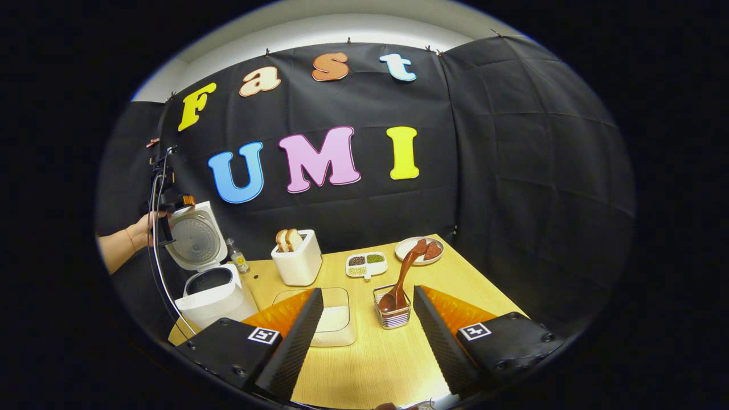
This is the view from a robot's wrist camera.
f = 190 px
camera range to the small bottle seen at <237, 257>: 65.9 cm
distance from camera to the chopstick holder seen at <392, 307>: 36.4 cm
farther one between the spot at pixel <388, 345> and the spot at pixel <442, 283>: The spot at pixel <442, 283>
the spot at pixel <453, 265> camera depth: 57.8 cm
measured distance the small bottle seen at <237, 257> to the chopstick holder seen at <392, 307>: 71.3 cm
depth reading for the spot at pixel <479, 120>: 69.8 cm
depth of the spot at pixel <456, 86>: 72.8 cm
sensor-to-spot at pixel <356, 137> distance: 79.6 cm
